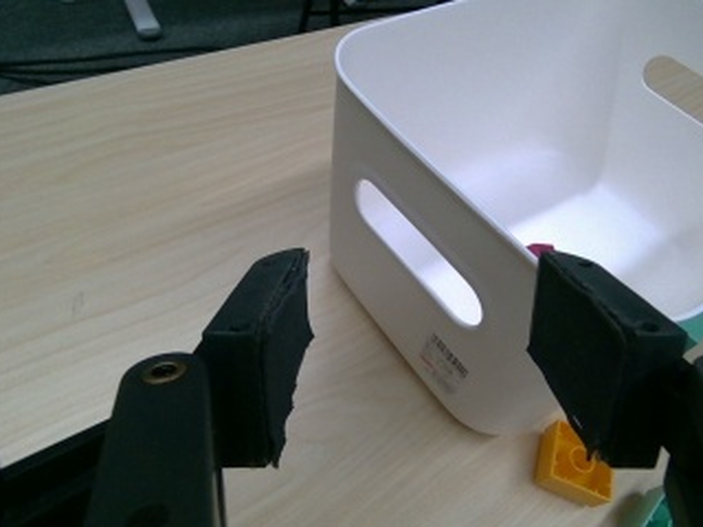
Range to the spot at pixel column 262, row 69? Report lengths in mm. 445 millimetres.
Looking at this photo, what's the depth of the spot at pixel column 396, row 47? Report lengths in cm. 23.8 centimetres.
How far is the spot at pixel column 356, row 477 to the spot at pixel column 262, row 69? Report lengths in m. 0.362 metres.
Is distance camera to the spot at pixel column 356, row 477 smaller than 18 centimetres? No.
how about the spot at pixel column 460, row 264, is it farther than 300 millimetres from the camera No.
